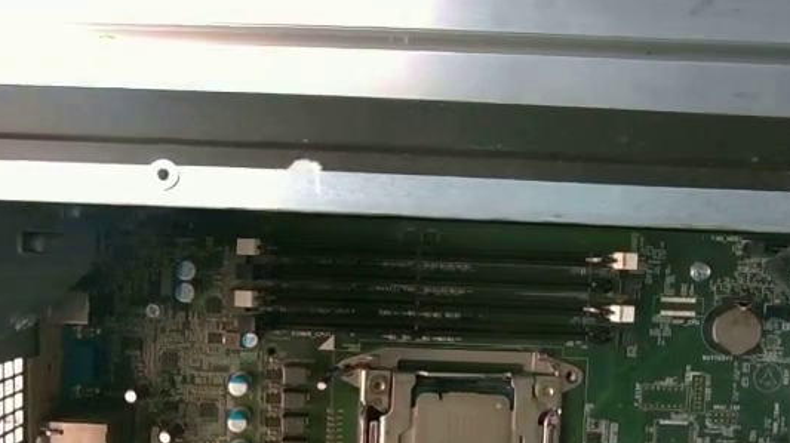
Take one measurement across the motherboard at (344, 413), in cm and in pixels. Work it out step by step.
Real span ≈ 30.8 cm
Edge pixels: (61, 406), (785, 424)
Apparent span = √((785 - 61)² + (424 - 406)²) = 724 px
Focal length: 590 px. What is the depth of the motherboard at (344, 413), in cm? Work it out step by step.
Depth = focal length × real span / apparent span = 590 × 30.8 / 724 = 25.1 cm
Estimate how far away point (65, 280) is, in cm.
19.3
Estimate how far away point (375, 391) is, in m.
0.245
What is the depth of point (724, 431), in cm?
25.3
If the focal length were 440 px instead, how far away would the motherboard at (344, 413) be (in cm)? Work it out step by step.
Depth = focal length × real span / apparent span = 440 × 30.8 / 724 = 18.7 cm
